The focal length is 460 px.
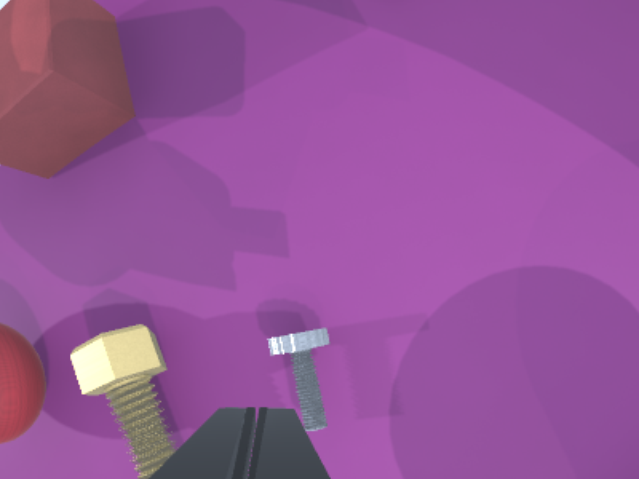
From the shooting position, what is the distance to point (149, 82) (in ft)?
0.63

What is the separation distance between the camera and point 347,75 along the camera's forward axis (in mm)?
164

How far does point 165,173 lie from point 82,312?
73 millimetres

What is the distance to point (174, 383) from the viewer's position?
0.547 feet

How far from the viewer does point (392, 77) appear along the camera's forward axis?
15.9 cm

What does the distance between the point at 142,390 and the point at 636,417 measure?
6.75 inches

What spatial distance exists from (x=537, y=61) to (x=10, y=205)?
255 millimetres

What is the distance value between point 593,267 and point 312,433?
109 mm

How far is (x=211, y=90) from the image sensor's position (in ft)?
0.59

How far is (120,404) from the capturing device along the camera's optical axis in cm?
14.8

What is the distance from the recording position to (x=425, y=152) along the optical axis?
0.15 meters

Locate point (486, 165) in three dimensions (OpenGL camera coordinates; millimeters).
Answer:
(55, 25, -145)

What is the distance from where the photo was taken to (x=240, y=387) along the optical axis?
159mm

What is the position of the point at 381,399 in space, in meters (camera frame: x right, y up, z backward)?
(0.020, -0.052, -0.145)

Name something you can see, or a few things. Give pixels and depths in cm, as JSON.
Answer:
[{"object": "block", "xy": [45, 79], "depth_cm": 14.2}, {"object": "bolt", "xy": [305, 372], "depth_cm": 14.1}]
